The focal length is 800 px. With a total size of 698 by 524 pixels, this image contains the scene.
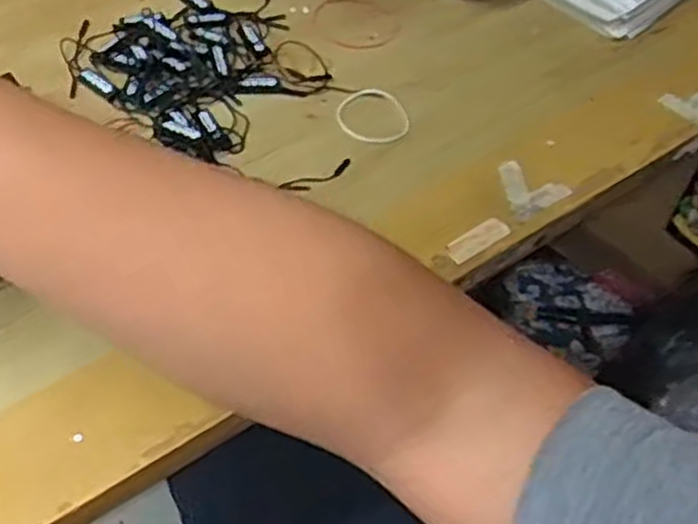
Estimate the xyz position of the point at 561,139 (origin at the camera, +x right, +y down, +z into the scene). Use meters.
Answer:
(0.115, -0.069, 0.471)

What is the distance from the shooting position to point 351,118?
0.446m

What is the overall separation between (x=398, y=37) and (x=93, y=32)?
7.14 inches

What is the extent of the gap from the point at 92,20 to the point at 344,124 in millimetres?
164

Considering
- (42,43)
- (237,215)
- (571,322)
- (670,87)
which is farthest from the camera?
(571,322)

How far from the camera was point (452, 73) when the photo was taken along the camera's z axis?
47.9 centimetres

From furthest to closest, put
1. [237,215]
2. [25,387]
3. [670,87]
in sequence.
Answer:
[670,87]
[25,387]
[237,215]

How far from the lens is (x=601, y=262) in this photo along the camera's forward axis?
3.137ft

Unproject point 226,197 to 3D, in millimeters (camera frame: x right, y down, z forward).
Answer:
(-37, -19, 235)

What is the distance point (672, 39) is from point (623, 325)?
0.511m

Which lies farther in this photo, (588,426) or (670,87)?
(670,87)

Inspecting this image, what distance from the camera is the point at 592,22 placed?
1.737 ft

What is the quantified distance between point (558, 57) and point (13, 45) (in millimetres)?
322

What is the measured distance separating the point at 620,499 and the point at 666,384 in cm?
67.7

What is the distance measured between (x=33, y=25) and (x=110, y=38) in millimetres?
49

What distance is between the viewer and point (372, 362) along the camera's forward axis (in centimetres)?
23.9

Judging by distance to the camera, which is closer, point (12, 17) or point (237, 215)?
point (237, 215)

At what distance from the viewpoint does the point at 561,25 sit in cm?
52.5

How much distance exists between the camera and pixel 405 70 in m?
0.470

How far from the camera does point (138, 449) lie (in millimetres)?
314

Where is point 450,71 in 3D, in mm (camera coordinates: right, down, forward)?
(57, -112, 480)

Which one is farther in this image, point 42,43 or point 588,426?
point 42,43

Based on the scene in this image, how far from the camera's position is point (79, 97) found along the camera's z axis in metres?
0.420
